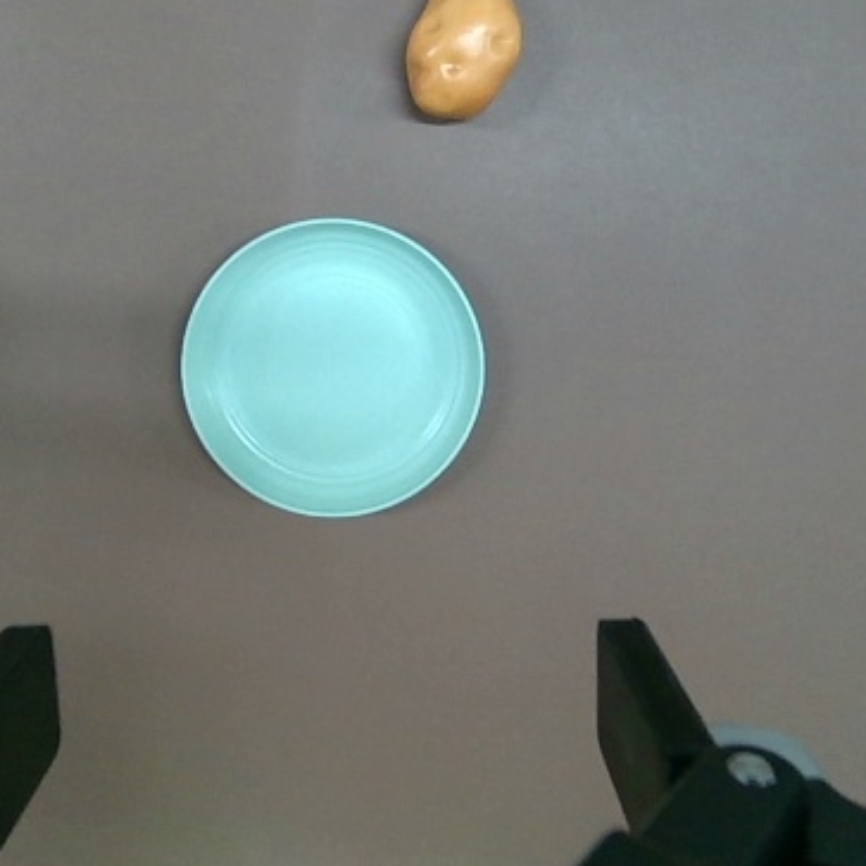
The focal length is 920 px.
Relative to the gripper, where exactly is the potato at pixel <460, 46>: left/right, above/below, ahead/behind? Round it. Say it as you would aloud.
two inches to the right, then six inches up, then sixteen inches forward
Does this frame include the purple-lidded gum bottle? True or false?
false
